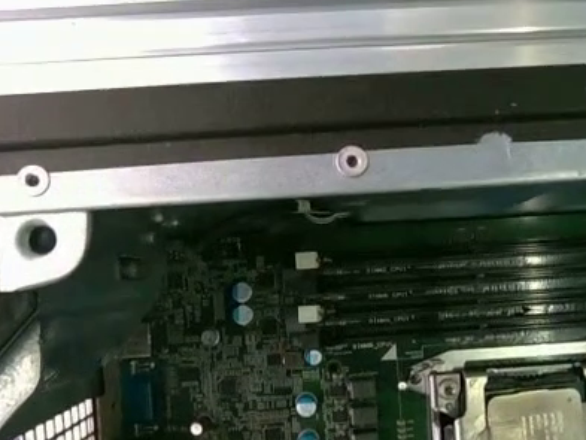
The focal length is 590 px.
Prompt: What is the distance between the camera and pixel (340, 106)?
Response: About 9 centimetres

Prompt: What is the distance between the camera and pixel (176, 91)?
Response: About 9 centimetres

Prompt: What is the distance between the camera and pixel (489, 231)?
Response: About 24 centimetres

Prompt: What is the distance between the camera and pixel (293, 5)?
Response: About 28 centimetres

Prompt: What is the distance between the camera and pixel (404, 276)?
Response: About 24 centimetres

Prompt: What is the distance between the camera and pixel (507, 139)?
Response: About 9 centimetres

